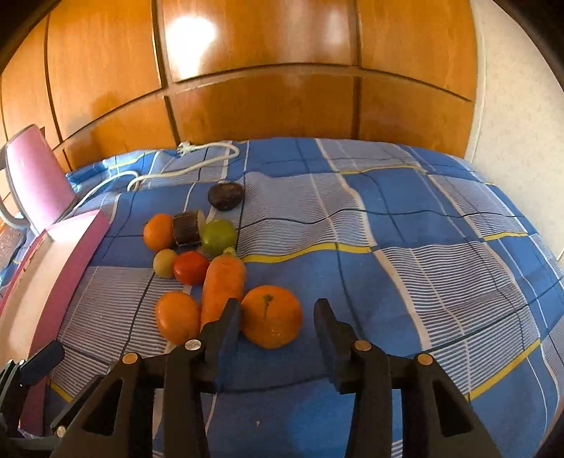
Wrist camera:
- camera-nearest of the red tomato and the carrot: the carrot
- object width the green fruit at pixel 220,234: 3.2 centimetres
- the green fruit at pixel 220,234–the blue checked bedspread at pixel 420,253 distance: 18.3 centimetres
